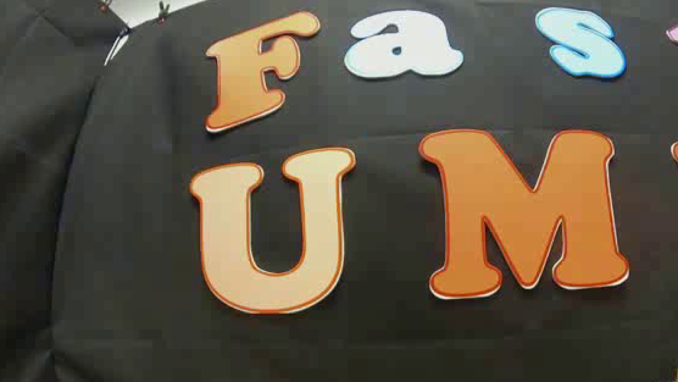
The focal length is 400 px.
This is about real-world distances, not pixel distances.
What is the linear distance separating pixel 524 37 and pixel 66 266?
1.119 meters

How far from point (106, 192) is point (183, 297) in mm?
309

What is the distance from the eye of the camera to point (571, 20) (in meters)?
0.772

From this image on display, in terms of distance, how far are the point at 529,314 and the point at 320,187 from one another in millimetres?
433

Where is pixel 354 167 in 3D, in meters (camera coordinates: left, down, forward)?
(-0.027, -0.048, 0.692)

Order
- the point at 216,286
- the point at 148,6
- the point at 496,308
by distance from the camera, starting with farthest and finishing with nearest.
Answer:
1. the point at 148,6
2. the point at 216,286
3. the point at 496,308

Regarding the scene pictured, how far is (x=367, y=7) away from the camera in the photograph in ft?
2.785

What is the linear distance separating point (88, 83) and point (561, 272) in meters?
1.164

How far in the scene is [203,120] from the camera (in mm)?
769

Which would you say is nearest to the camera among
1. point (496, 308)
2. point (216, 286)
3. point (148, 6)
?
point (496, 308)

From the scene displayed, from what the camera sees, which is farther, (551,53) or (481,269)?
(551,53)

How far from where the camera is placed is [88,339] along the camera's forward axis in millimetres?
587

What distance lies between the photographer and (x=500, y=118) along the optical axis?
695mm

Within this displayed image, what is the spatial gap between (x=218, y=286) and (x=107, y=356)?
0.933 ft

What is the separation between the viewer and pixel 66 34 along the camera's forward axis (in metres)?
0.799

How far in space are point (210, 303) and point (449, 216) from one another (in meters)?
0.448

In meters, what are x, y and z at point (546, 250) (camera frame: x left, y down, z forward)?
(-0.343, 0.097, 0.573)

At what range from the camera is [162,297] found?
0.644 meters

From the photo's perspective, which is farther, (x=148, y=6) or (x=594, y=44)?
(x=148, y=6)

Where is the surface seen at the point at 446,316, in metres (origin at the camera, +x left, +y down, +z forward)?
(-0.176, 0.224, 0.579)

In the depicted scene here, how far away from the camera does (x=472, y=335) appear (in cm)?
56.1

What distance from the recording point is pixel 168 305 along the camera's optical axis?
0.638 metres

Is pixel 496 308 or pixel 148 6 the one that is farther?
pixel 148 6
